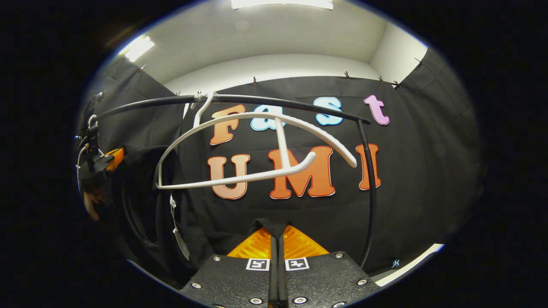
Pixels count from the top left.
Tell which is farther away: the surface at (x=231, y=131) or the rail near (x=274, y=102).
The surface at (x=231, y=131).

Tell which is farther away: the surface at (x=235, y=59) or the surface at (x=244, y=130).
The surface at (x=235, y=59).

Tell which is farther away: the surface at (x=314, y=59) or the surface at (x=261, y=110).
The surface at (x=314, y=59).

Tell which is farther away: the surface at (x=225, y=134) or the surface at (x=311, y=61).
The surface at (x=311, y=61).

need distance the surface at (x=225, y=134) to the rail near (x=274, y=102)
About 749 mm.

I want to know how far the surface at (x=261, y=110) is from the surface at (x=311, y=61).
About 1225 mm.

Not the pixel distance, the real one: how far is the surface at (x=244, y=130) from the surface at (x=314, y=59)?
About 1523 mm.

How far apart, point to point, are the surface at (x=235, y=59) and the surface at (x=231, y=131)?
About 1591 mm.

